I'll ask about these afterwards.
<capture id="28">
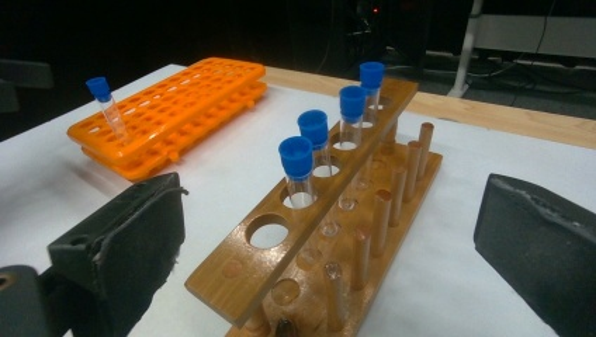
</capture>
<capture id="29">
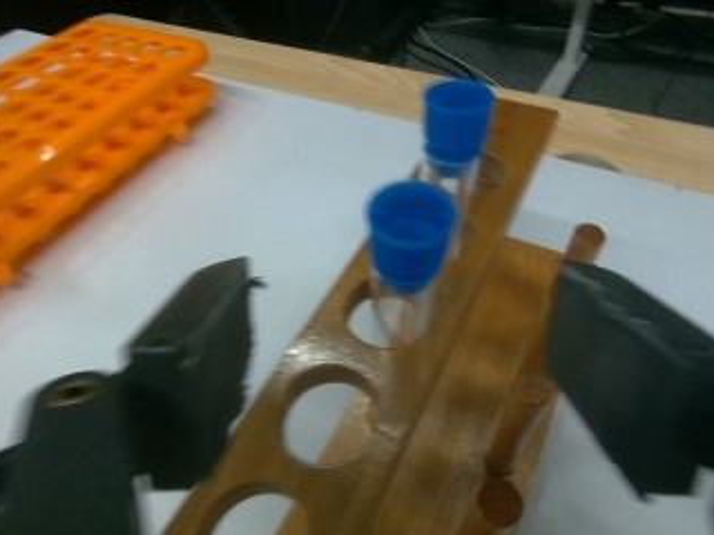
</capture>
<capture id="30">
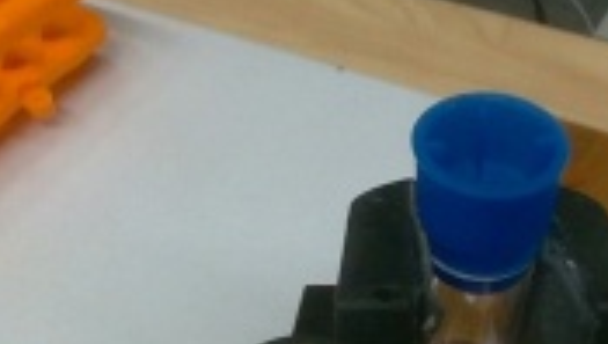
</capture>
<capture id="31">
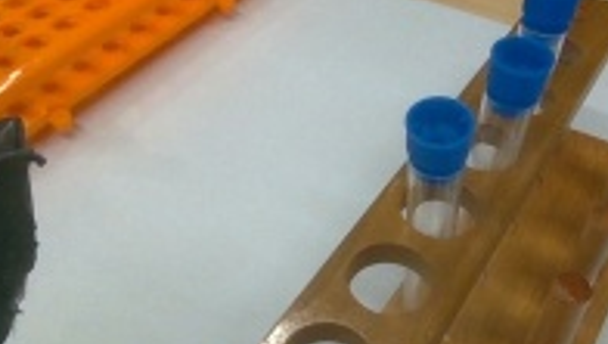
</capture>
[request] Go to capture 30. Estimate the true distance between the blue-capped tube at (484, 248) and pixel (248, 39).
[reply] Roughly 329 mm in a straight line.
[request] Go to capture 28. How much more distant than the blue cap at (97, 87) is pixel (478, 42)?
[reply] About 1168 mm.
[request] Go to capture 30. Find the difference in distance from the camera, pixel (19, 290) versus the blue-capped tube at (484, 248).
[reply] Close to 190 mm.
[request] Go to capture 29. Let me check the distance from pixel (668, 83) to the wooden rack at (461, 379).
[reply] Approximately 1639 mm.
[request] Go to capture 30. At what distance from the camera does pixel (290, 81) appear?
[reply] Approximately 327 mm.
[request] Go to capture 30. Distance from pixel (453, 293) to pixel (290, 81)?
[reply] Around 253 mm, point to point.
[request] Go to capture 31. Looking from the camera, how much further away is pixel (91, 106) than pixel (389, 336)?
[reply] 203 mm, approximately.
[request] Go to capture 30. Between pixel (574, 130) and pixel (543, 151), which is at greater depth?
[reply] That would be pixel (574, 130).
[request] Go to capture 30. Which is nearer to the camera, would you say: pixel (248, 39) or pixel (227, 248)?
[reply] Pretty sure it's pixel (227, 248).
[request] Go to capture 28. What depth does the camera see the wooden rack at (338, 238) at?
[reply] 238 mm or so.
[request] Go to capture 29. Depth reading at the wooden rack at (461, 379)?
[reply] It's roughly 185 mm from the lens.
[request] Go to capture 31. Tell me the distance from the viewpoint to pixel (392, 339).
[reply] 169 mm, roughly.
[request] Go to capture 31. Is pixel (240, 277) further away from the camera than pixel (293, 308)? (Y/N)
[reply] Y
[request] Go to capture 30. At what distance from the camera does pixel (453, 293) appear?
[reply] Roughly 80 mm.
